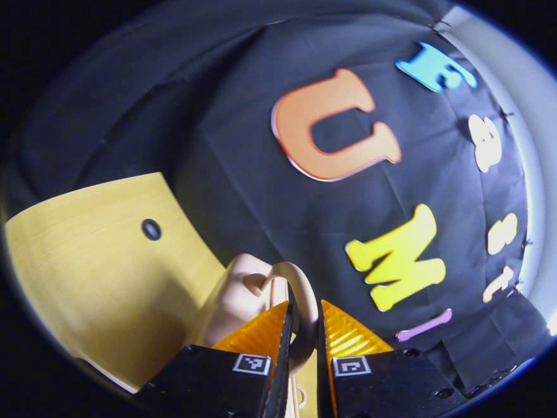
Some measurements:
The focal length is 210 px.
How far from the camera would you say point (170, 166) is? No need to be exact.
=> 470 mm
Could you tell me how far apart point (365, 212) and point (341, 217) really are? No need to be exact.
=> 66 mm
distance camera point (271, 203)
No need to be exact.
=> 480 mm
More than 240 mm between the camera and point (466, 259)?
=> Yes
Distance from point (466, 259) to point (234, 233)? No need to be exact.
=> 813 mm
